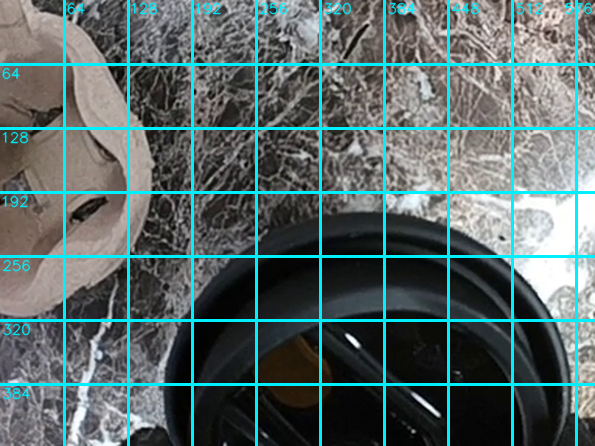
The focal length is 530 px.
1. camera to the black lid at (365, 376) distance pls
94 millimetres.
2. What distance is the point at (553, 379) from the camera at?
97 millimetres.
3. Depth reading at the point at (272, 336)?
92 millimetres.
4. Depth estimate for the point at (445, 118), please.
203 millimetres.
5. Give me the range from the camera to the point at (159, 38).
214 millimetres.
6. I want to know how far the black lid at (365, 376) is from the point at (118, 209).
128 millimetres.
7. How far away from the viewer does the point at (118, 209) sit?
190 millimetres.
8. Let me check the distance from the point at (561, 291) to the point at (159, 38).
202 millimetres.
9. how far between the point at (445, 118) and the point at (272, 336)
141 millimetres.
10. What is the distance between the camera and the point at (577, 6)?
190 millimetres.
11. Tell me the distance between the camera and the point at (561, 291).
205 millimetres.
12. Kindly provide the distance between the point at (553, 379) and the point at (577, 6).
168 millimetres.
